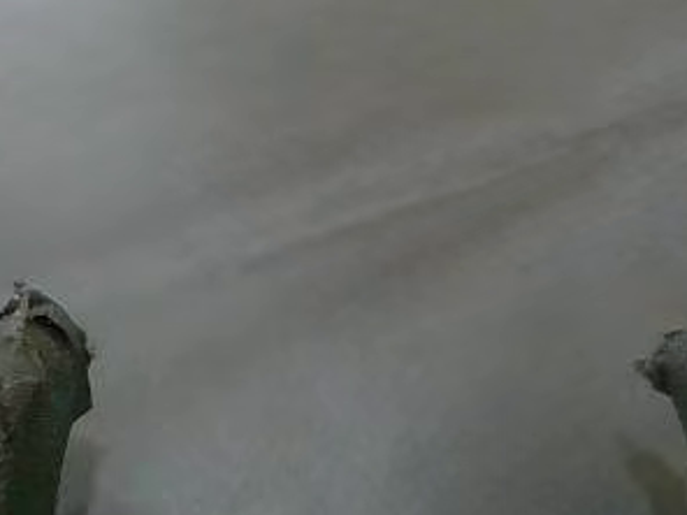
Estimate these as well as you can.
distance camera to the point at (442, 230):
17 cm
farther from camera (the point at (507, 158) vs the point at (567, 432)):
The point at (507, 158)
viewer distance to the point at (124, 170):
17 cm
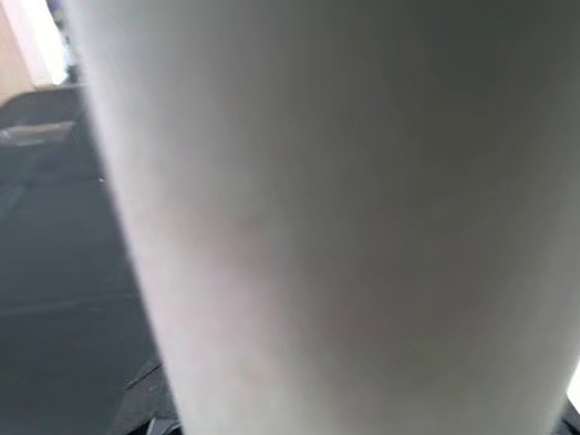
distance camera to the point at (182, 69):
4 cm
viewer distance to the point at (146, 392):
7 cm
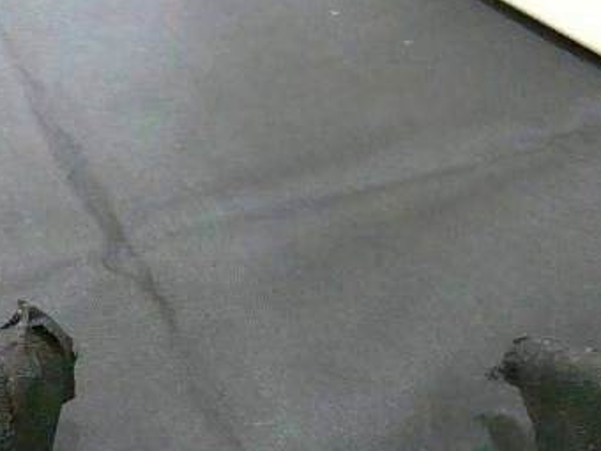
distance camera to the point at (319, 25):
25 cm
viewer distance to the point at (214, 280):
15 cm
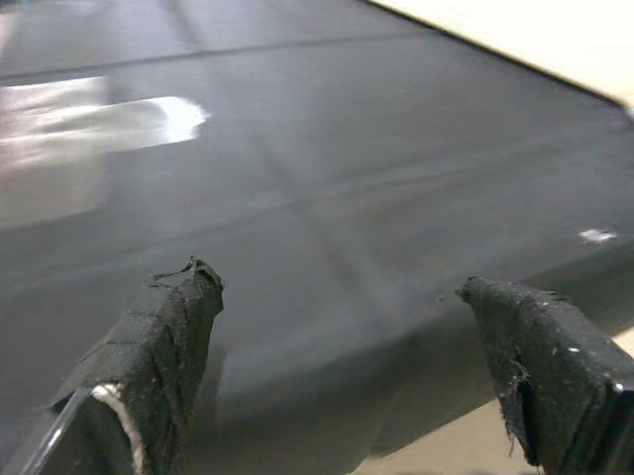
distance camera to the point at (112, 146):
23 cm
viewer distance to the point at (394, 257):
17 cm
